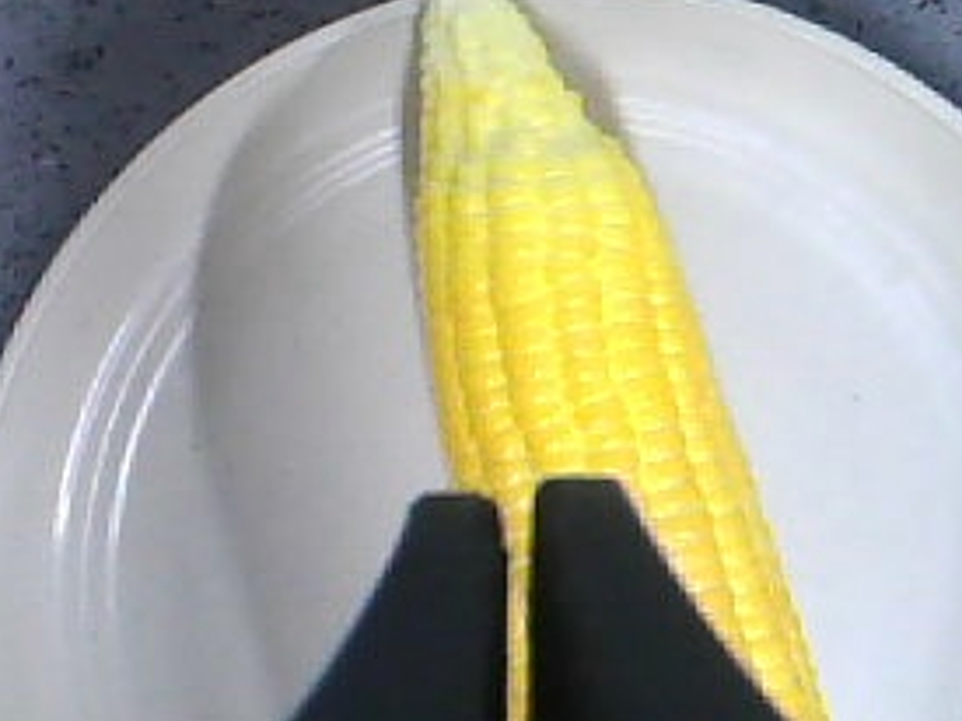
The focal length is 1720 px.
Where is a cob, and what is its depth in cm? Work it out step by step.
Pixel: (571, 369)
Endpoints: (440, 406), (703, 348)
Apparent size = √((703 − 440)² + (406 − 348)²) = 269 px
Real size ≈ 4.1 cm
Depth = focal length × real size ÷ apparent size = 1720 × 4.1 ÷ 269 = 26.2 cm
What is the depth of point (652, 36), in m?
0.288
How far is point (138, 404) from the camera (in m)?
0.289
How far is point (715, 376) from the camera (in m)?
0.267
